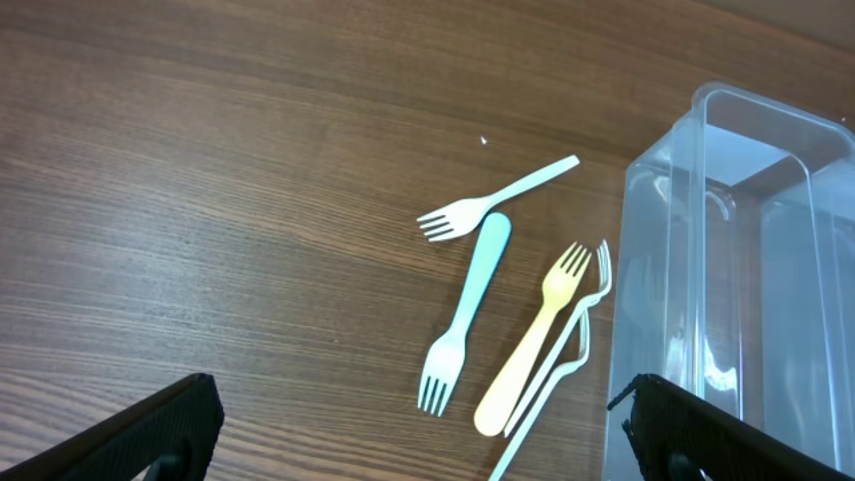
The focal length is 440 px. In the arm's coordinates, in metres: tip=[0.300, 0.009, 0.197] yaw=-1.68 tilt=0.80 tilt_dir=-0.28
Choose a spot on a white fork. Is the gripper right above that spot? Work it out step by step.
White fork: at (449, 222)
Spot straight below the gripper: (370, 392)
Gap right in the picture ≈ 0.055 m
Gap up in the picture ≈ 0.125 m
Picture right, in the arm's axes = (cos(yaw), sin(yaw)) = (cos(-1.68), sin(-1.68)) = (-0.109, -0.994)
Picture up, in the arm's axes = (-sin(yaw), cos(yaw)) = (0.994, -0.109)
Move = gap right × picture right + gap up × picture up = 0.055 × (-0.109, -0.994) + 0.125 × (0.994, -0.109) = (0.118, -0.068) m
Goal = tip + move = (0.300, 0.009) + (0.118, -0.068) = (0.418, -0.059) m
Distance to move = √(0.118² + (-0.068)²) = 0.136 m
Lined up (within 0.02 m)? 0.136 ≥ 0.02, so no
